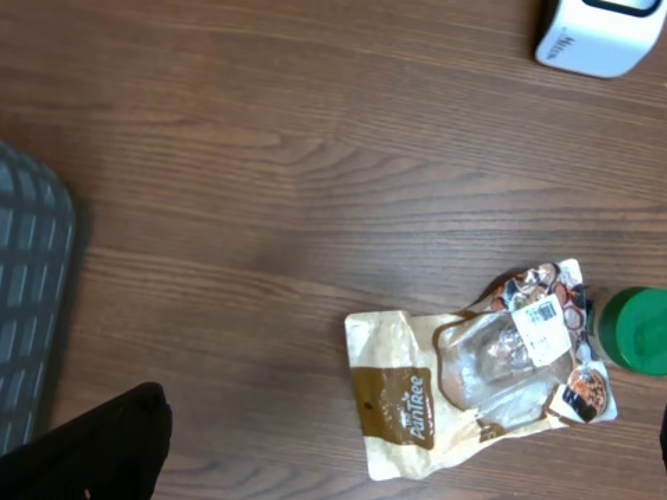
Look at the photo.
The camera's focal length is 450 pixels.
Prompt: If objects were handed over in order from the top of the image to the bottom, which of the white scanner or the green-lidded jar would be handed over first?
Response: the white scanner

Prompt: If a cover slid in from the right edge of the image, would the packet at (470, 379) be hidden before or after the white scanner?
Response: after

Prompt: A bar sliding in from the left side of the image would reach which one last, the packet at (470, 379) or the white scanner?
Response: the white scanner

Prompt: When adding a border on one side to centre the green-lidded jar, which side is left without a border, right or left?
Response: left

